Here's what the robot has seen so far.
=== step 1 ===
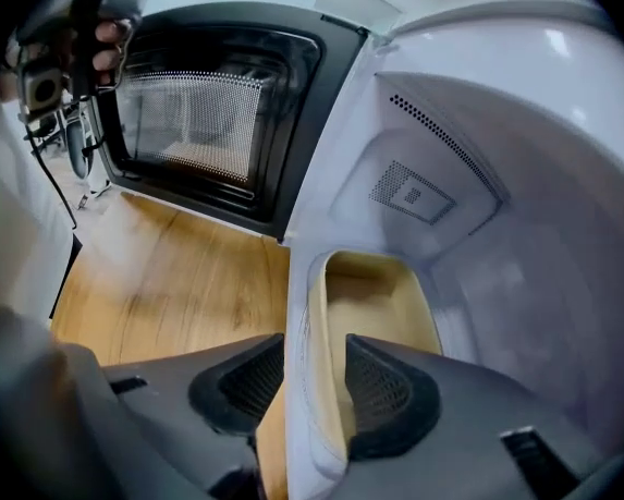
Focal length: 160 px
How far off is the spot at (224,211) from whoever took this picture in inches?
About 6.9 in.
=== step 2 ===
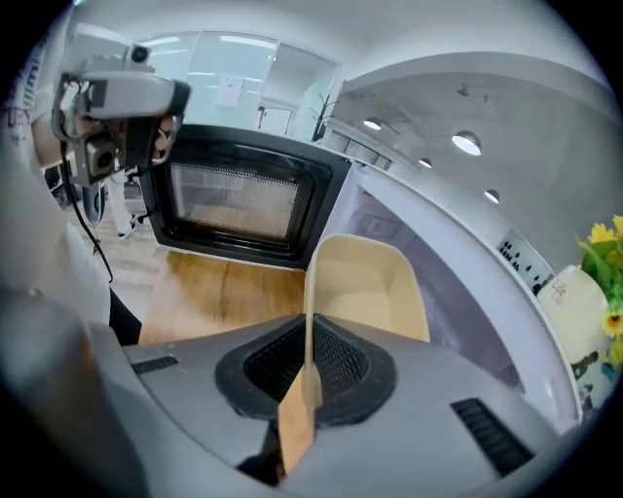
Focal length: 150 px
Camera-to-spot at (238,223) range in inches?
About 9.2 in.
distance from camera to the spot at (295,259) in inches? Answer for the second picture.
About 10.9 in.
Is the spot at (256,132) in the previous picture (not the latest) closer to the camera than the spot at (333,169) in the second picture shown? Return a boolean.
True
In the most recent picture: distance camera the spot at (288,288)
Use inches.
About 10.7 in.
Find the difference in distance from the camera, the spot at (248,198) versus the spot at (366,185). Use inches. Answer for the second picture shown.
About 1.2 in.
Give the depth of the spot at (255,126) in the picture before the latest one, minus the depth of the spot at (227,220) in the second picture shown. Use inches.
-4.4 in.
